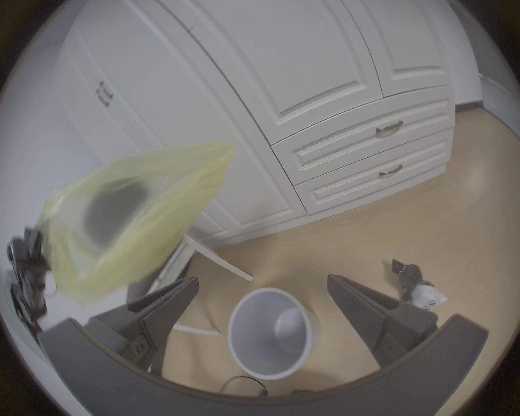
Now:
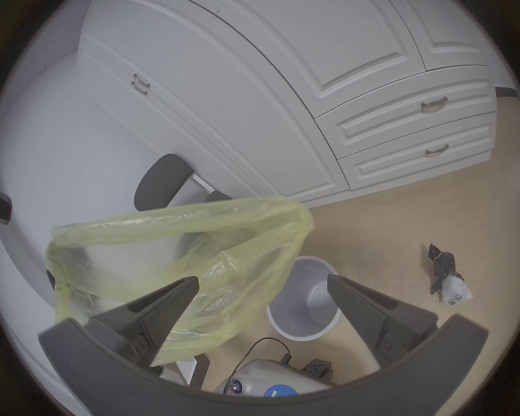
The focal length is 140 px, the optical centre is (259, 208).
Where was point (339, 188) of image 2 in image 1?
[296, 214]
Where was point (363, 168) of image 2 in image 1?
[318, 193]
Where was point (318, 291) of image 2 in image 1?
[284, 320]
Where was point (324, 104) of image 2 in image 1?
[281, 131]
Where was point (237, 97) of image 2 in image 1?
[194, 120]
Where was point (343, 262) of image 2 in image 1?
[306, 288]
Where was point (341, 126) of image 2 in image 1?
[297, 153]
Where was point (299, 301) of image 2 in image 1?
[266, 333]
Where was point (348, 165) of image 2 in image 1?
[304, 191]
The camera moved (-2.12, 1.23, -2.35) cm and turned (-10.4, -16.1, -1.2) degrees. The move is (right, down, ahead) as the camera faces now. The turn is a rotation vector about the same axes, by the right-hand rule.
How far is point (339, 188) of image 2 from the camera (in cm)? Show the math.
Match in image 1: (296, 214)
Lens distortion: too large to triangulate
Depth by eye ≈ 59.5 cm
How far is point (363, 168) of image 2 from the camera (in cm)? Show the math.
Match in image 1: (318, 193)
Lens distortion: too large to triangulate
Depth by eye ≈ 46.2 cm
